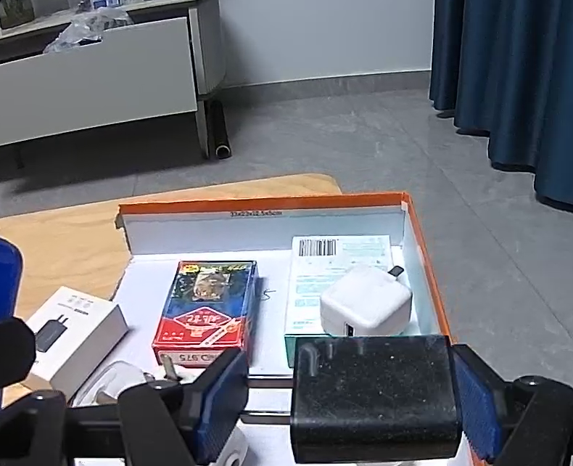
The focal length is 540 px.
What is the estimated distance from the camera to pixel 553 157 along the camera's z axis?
1086 millimetres

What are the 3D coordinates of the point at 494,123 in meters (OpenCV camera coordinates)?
(0.524, -0.279, 1.288)

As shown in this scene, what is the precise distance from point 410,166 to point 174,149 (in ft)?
2.159

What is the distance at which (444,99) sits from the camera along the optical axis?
5.107 ft

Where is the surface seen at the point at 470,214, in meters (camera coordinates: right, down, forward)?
(0.402, -0.041, 1.143)

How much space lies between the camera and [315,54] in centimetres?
166.6

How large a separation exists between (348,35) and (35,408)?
66.76 inches

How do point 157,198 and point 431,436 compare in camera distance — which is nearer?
point 431,436

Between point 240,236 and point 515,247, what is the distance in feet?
2.605

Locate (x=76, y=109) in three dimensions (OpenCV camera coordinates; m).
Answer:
(-0.505, -0.291, 1.204)

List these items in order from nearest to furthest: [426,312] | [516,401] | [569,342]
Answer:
[516,401] < [426,312] < [569,342]

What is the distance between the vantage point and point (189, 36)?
3.910 feet

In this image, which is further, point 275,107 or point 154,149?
point 275,107

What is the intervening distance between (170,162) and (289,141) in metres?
0.333

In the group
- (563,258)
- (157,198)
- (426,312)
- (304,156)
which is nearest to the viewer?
(426,312)

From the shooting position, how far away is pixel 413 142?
4.806 feet

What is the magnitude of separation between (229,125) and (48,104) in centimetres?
58.8

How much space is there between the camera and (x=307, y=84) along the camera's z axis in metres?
1.712

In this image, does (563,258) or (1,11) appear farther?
(1,11)

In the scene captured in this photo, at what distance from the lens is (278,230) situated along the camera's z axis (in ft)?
1.354

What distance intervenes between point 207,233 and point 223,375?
1.025 feet

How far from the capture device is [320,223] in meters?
0.406

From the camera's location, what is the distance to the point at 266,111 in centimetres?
168.8
